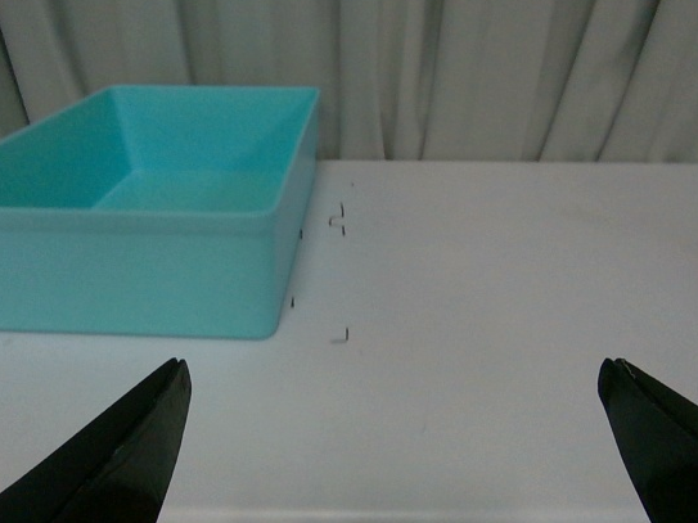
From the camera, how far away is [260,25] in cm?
55.0

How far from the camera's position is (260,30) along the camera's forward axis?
0.553 metres

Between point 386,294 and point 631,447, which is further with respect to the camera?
point 386,294

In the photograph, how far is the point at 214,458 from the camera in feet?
0.945

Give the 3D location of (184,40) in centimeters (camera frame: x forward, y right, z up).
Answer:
(56.4, -18.4, 24.7)

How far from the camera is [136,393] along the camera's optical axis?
85mm

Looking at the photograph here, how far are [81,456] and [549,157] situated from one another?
2.200 ft

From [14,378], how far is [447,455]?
0.938 ft

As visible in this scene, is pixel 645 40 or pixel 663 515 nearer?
pixel 663 515

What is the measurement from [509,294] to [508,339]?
62mm

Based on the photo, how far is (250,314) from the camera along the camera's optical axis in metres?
0.358

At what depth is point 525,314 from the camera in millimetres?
408

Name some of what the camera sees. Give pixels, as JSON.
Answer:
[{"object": "box", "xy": [135, 229]}]

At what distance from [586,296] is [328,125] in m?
0.342

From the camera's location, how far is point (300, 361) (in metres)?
0.353

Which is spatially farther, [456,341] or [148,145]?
[148,145]

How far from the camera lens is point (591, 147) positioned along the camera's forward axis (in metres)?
0.631

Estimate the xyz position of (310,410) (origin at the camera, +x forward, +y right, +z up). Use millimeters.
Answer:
(319, -24, -92)
